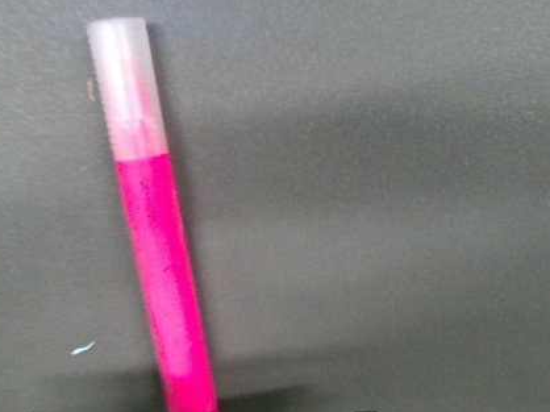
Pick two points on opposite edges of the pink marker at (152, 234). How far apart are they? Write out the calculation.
Actual span ≈ 1.6 cm
Edges: (130, 239), (185, 229)
Span in pixels = √((185 - 130)² + (239 - 229)²) = 56 px
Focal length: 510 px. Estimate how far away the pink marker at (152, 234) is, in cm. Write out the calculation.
Depth = focal length · actual span / span in pixels = 510 · 1.6 / 56 = 14.6 cm
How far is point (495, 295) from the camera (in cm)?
16.7
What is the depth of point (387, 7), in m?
0.14
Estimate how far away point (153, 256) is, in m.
0.15
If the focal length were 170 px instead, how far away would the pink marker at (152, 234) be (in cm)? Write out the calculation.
Depth = focal length · actual span / span in pixels = 170 · 1.6 / 56 = 4.9 cm
